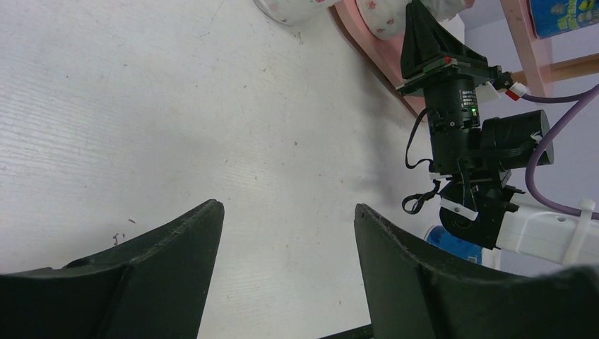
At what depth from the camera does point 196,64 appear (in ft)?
0.881

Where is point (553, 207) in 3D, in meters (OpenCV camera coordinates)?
(0.272, 0.036, 0.321)

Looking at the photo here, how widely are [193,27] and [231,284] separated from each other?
0.768 ft

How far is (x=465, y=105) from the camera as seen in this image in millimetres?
350

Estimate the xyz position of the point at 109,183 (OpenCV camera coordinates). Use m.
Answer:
(-0.135, 0.008, 0.217)

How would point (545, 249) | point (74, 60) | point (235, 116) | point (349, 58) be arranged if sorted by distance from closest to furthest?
point (74, 60) < point (235, 116) < point (545, 249) < point (349, 58)

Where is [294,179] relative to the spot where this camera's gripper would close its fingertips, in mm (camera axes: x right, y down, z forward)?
(1, -10, 195)

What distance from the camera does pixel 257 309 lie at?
301mm

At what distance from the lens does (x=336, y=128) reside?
15.86 inches

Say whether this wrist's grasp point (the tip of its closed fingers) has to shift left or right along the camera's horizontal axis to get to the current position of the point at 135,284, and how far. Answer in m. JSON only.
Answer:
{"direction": "left", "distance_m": 0.033}

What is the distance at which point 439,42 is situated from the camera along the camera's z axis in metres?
0.359

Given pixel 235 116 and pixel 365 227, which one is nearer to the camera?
pixel 365 227

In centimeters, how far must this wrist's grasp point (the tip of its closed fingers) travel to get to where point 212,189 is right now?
14.4

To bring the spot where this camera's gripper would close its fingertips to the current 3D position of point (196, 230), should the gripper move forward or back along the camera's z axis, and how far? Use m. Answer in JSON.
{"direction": "back", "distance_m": 0.037}

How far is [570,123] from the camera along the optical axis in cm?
65.4

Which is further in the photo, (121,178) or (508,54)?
(508,54)

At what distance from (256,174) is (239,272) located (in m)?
0.095

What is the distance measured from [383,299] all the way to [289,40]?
320mm

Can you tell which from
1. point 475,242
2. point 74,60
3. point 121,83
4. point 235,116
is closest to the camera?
point 74,60

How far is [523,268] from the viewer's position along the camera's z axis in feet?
2.186

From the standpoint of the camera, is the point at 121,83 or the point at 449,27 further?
the point at 449,27

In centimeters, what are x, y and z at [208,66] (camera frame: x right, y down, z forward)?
(-8.2, -9.7, 27.7)

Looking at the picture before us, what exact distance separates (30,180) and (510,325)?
244 millimetres

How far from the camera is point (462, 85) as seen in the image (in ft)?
1.151

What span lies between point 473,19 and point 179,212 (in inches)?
35.77

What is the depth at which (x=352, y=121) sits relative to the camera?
0.427m

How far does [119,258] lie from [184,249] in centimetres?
2.5
